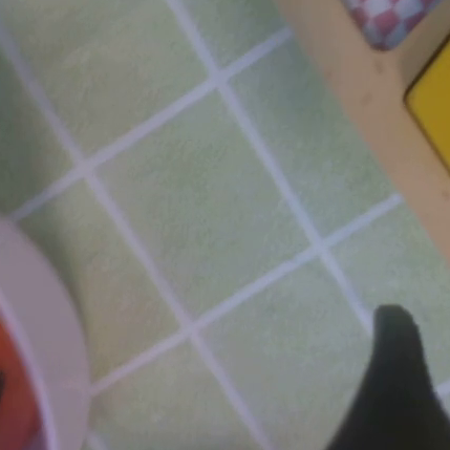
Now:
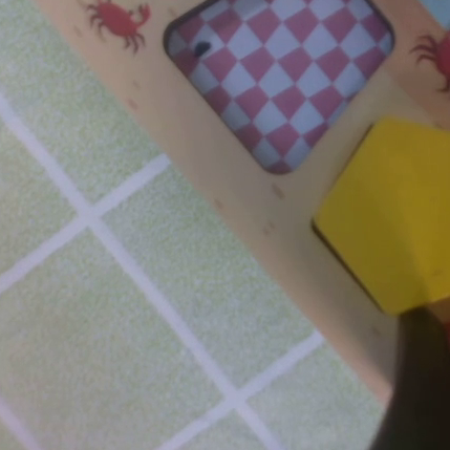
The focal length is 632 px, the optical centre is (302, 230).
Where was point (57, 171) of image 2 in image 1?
[195, 39]
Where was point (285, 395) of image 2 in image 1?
[363, 248]
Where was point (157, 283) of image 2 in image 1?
[267, 142]
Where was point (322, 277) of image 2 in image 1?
[407, 148]
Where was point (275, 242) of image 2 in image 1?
[370, 115]
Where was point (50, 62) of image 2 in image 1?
out of view
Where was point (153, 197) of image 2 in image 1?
[271, 68]
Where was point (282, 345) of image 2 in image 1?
[365, 205]
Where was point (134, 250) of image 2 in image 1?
[251, 112]
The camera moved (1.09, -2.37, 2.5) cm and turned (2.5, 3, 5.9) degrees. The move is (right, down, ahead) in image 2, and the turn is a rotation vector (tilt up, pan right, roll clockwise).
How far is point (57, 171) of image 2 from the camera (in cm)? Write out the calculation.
Same point in image 1: (195, 39)
Lens distortion: small
Without the rotation = (195, 39) rotated by (-2.5, -3, -5.9) degrees = (144, 80)
Shift in y = 80 − 171 = -91 px
Pixels from centre = 80 − 230 = -150 px
Depth = (focal length × move down − pixels from centre × move ahead) ÷ shift = (632 × (-2.37) − (-150) × 2.5) ÷ (-91) = (-1497.84 − (-375)) ÷ (-91) = -1122.84 ÷ (-91) = 12.3 cm
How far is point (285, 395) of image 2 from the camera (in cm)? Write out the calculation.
Same point in image 1: (363, 248)
Lens distortion: small
Without the rotation = (363, 248) rotated by (-2.5, -3, -5.9) degrees = (333, 271)
Shift in y = 271 − 395 = -124 px
Pixels from centre = 271 − 230 = 41 px
Depth = (focal length × move down − pixels from centre × move ahead) ÷ shift = (632 × (-2.37) − 41 × 2.5) ÷ (-124) = (-1497.84 − 102.5) ÷ (-124) = -1600.34 ÷ (-124) = 12.9 cm
